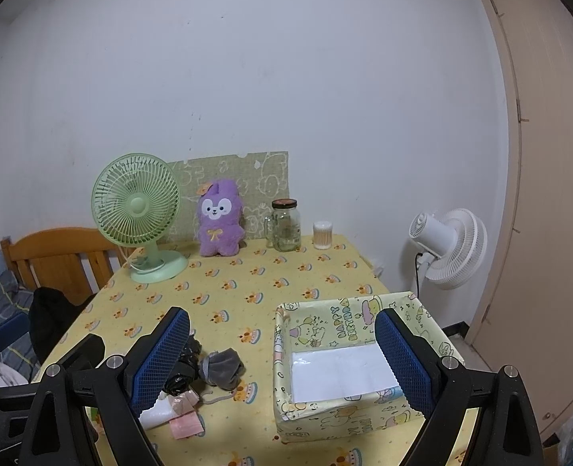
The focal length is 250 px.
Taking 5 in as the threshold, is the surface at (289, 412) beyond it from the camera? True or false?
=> true
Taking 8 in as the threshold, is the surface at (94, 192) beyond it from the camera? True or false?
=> true
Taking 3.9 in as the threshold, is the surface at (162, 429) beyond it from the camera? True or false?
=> true
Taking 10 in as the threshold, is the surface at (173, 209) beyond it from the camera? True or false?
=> true
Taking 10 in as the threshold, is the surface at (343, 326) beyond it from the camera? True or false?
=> true
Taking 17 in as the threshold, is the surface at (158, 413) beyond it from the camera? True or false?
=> false
